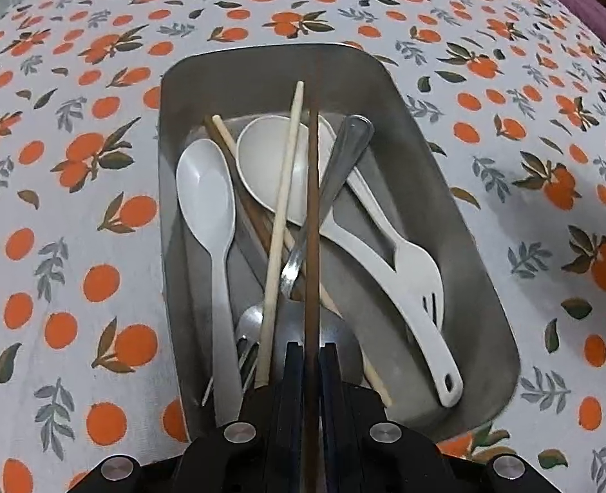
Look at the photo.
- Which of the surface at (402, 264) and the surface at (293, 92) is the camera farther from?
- the surface at (293, 92)
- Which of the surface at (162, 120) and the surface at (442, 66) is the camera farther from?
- the surface at (442, 66)
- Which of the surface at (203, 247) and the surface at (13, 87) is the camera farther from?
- the surface at (13, 87)
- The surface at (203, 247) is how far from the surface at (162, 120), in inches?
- 2.6 inches
